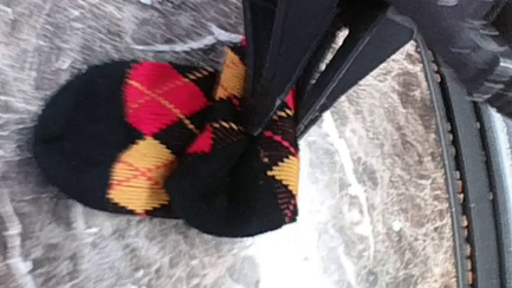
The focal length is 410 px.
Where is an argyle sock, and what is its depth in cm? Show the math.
Position in the image: (136, 138)
Edge pixels: (36, 159), (295, 137)
Apparent span = sqrt((295 - 36)^2 + (159 - 137)^2) = 260 px
Actual span ≈ 11.2 cm
Depth = focal length * actual span / apparent span = 410 * 11.2 / 260 = 17.7 cm
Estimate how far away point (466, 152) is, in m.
0.234
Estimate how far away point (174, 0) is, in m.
0.211
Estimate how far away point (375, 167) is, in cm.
21.5
